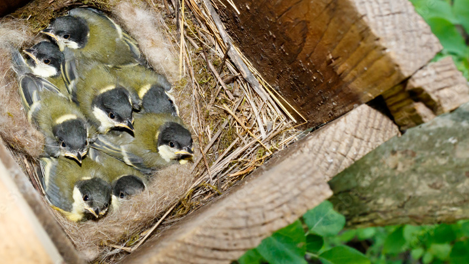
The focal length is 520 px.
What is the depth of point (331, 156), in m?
0.22
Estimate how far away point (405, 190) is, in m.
0.32
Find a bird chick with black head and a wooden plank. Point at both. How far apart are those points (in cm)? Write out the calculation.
Bird chick with black head: pixel (150, 142), depth ≈ 32.4 cm
Wooden plank: pixel (9, 162), depth ≈ 20.3 cm
Difference across the image ≈ 5.0 cm
Depth difference = 32.4 - 20.3 = 12.1 cm
Total distance = sqrt(difference across the image^2 + depth difference^2) = sqrt(5.0^2 + 12.1^2) = 13.1 cm
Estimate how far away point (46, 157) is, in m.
0.30
